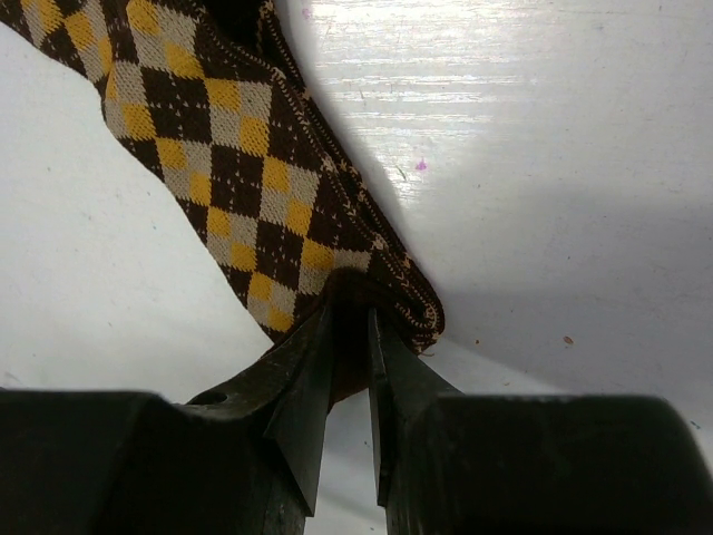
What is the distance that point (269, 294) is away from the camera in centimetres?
16.8

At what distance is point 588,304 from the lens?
0.398 feet

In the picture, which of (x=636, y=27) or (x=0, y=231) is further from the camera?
(x=0, y=231)

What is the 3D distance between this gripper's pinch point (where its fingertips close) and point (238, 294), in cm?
5.4

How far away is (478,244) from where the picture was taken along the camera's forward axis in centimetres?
13.0

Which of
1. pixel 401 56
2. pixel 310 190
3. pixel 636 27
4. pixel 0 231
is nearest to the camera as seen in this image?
pixel 636 27

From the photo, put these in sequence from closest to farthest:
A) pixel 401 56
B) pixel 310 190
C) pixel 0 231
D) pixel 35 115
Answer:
pixel 401 56, pixel 310 190, pixel 35 115, pixel 0 231

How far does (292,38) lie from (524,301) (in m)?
0.105

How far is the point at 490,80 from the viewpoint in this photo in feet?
0.358

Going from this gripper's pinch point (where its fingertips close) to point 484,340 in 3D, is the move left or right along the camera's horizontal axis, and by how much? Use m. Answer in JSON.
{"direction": "right", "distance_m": 0.044}

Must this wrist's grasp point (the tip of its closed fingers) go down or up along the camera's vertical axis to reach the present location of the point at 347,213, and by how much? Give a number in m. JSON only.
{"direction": "up", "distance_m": 0.034}

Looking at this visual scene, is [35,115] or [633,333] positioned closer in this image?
[633,333]

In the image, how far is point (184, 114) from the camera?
146 mm

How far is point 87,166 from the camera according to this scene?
0.695 feet

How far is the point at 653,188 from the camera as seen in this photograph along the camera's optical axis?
10.2 centimetres

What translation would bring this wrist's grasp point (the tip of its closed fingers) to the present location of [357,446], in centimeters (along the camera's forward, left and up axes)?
(5.3, -0.1, -6.6)

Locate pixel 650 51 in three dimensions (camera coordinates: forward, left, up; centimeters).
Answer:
(9.2, -6.0, 4.5)

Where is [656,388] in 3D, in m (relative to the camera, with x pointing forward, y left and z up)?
(0.122, -0.082, -0.035)

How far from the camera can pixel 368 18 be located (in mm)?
117

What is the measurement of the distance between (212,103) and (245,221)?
41 millimetres

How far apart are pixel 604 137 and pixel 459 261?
0.052 meters

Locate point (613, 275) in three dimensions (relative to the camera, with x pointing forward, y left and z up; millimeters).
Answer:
(115, -65, -3)

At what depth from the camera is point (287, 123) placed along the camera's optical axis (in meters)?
0.132

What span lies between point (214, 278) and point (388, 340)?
11.7cm

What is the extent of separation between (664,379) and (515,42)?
0.098 m

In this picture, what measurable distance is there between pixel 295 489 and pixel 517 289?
0.085m
